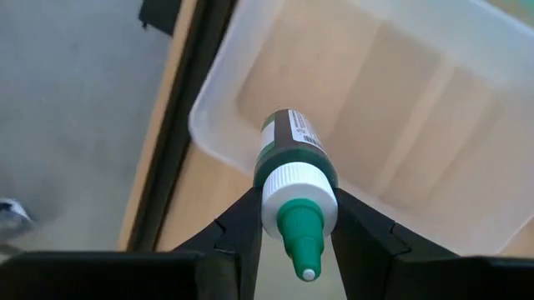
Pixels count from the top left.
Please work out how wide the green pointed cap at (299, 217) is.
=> 0.4 inches.
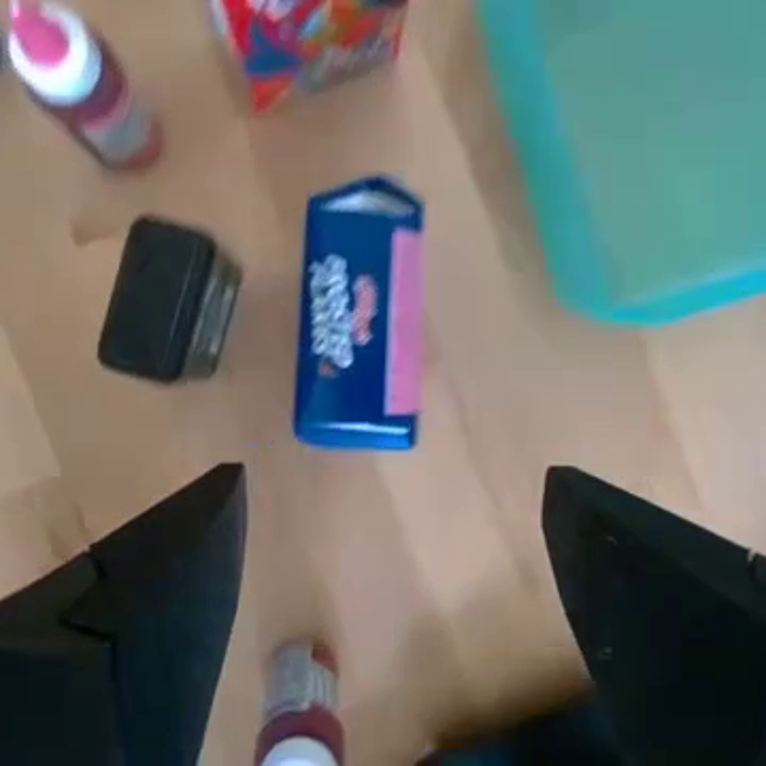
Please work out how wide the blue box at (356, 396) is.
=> 1.4 inches.
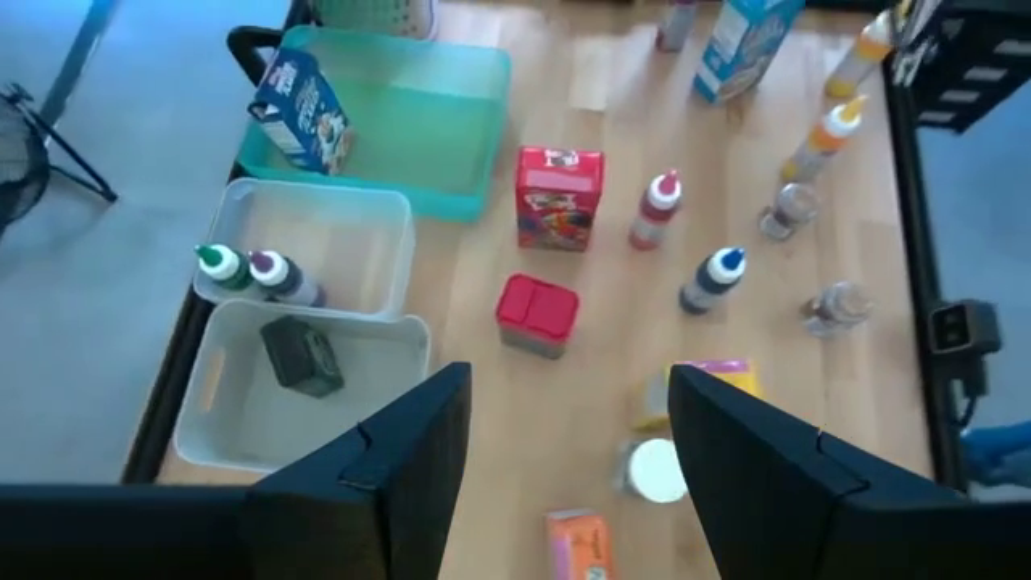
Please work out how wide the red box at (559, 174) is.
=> 2.8 inches.
